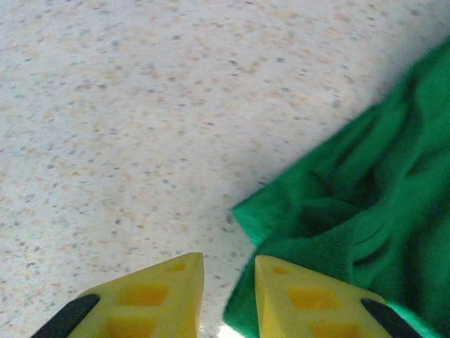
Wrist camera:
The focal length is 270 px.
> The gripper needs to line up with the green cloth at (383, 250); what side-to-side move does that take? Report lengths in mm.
Probably 73 mm to the right.
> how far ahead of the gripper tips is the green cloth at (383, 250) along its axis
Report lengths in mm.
30 mm in the pointing direction.
